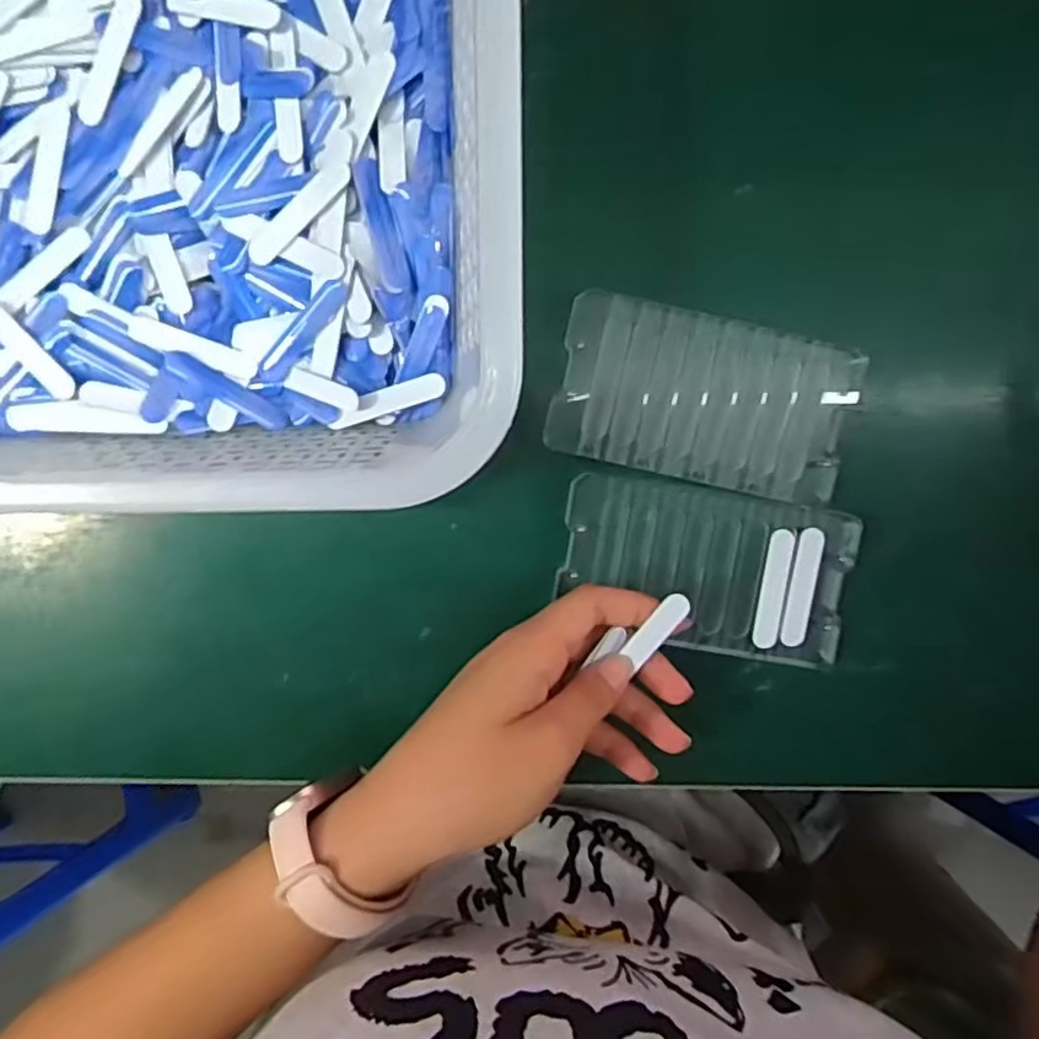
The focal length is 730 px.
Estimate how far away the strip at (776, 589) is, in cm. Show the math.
Edges: (783, 529), (762, 649)
Real size: about 5.2 cm
Size in the image = sqrt((783 - 762)^2 + (649 - 529)^2) = 122 px
Depth = focal length * real size / size in the image = 730 * 5.2 / 122 = 31.1 cm
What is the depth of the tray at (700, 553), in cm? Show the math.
Edges: (565, 508), (856, 561)
Real size: about 12.7 cm
Size in the image = sqrt((856 - 565)^2 + (561 - 508)^2) = 296 px
Depth = focal length * real size / size in the image = 730 * 12.7 / 296 = 31.3 cm
